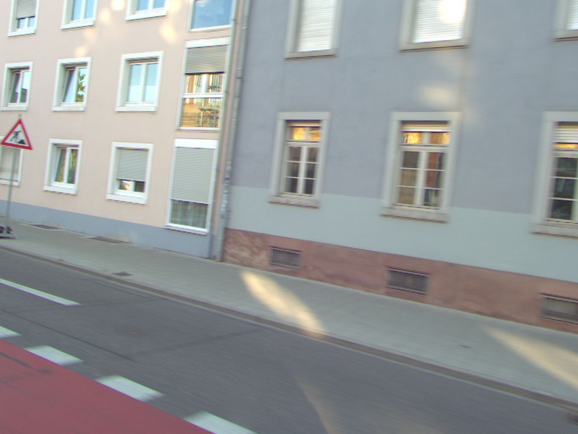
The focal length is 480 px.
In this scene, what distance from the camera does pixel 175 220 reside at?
45.3ft

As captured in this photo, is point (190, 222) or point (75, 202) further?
point (75, 202)

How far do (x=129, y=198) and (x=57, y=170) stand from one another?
13.3 feet

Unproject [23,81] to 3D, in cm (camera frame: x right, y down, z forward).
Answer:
(-982, -479, 1754)

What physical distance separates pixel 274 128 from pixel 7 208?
37.8 feet

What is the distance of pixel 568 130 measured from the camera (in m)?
8.70

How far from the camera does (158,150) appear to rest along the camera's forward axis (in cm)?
1375

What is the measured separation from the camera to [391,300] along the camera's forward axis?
9700mm

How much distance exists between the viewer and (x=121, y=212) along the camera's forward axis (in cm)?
1441

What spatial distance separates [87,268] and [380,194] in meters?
6.23

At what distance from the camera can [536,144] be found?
8812 mm

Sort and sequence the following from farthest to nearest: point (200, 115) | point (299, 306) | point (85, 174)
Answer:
point (85, 174), point (200, 115), point (299, 306)

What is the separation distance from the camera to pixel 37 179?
651 inches

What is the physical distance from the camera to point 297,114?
1145 cm

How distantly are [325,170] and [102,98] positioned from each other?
8279 millimetres

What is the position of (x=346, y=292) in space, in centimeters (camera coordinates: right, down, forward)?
(121, 152, 1013)

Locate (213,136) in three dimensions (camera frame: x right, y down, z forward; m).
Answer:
(-2.02, -2.07, 12.77)

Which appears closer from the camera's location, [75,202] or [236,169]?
[236,169]

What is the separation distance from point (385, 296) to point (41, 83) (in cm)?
1397

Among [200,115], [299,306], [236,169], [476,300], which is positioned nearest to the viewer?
[299,306]

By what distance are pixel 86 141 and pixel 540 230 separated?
1318cm

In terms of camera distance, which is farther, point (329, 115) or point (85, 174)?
point (85, 174)

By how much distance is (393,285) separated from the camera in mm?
10089
